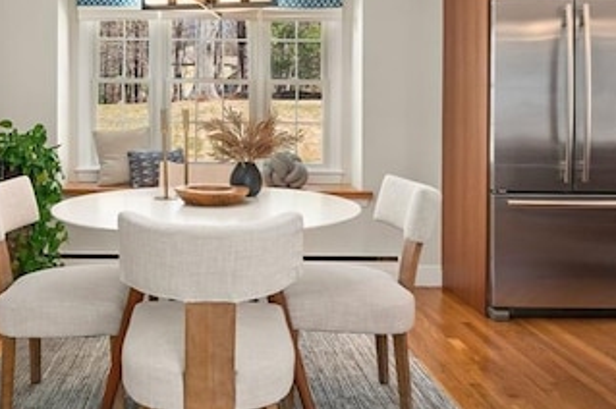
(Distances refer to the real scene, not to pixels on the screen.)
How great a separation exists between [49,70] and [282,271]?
3.30 meters

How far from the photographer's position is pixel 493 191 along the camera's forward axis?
13.7 ft

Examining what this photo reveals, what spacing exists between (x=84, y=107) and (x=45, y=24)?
2.42ft

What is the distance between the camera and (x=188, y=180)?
2912 millimetres

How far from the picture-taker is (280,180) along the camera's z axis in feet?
14.8

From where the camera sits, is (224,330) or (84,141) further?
(84,141)

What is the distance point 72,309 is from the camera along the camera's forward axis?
228cm

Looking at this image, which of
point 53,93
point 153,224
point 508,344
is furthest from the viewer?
point 53,93

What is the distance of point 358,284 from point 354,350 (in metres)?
1.05

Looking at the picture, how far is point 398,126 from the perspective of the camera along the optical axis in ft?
15.9

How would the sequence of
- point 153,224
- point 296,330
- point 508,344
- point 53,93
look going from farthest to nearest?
point 53,93, point 508,344, point 296,330, point 153,224

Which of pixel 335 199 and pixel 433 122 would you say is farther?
pixel 433 122

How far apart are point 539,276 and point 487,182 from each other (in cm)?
59

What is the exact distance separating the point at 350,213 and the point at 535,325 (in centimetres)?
205

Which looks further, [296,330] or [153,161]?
[153,161]

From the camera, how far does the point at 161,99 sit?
5039 millimetres

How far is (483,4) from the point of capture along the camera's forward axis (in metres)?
4.12

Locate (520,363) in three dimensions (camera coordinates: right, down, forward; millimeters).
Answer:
(943, 713, 3475)

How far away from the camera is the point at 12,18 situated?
173 inches

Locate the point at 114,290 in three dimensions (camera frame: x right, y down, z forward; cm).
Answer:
(-68, 30, 241)

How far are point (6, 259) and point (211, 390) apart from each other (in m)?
1.08

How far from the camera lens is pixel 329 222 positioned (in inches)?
89.9

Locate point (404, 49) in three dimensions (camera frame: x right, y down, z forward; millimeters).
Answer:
(635, -1053, 4810)
